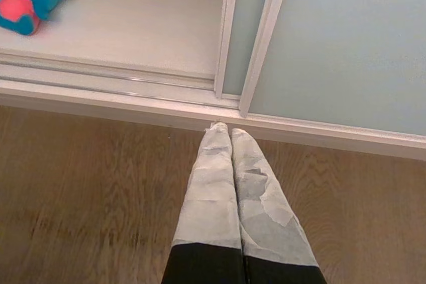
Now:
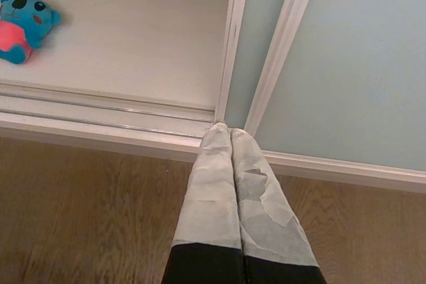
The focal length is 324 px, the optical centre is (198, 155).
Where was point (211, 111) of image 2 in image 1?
[211, 80]
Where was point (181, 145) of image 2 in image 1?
[183, 110]
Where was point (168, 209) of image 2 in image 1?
[170, 173]
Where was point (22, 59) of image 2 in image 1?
[31, 30]
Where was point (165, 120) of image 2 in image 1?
[167, 88]
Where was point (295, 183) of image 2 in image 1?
[292, 150]
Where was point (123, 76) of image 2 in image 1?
[127, 46]
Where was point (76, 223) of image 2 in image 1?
[82, 186]
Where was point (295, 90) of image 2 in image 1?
[290, 45]
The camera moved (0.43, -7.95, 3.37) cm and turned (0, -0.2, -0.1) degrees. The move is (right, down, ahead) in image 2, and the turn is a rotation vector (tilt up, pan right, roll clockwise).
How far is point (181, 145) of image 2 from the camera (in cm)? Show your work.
Match in image 1: (183, 110)
Lens distortion: small
Without the rotation = (183, 110) rotated by (0, 0.2, 0.1) degrees = (184, 110)
Disparity in y = 110 - 145 = -35 px
Pixels from centre = 110 - 155 = -45 px
Depth = (focal length * move down - pixels from centre * move ahead) / disparity = (324 * (-7.95) - (-45) * 3.37) / (-35) = (-2575.8 - (-151.65)) / (-35) = -2424.15 / (-35) = 69.3 cm
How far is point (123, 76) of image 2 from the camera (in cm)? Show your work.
Match in image 1: (127, 46)
Lens distortion: small
Without the rotation = (127, 46) rotated by (0, 0.2, 0.1) degrees = (128, 46)
Disparity in y = 46 - 76 = -30 px
Pixels from centre = 46 - 155 = -109 px
Depth = (focal length * move down - pixels from centre * move ahead) / disparity = (324 * (-7.95) - (-109) * 3.37) / (-30) = (-2575.8 - (-367.33)) / (-30) = -2208.47 / (-30) = 73.6 cm
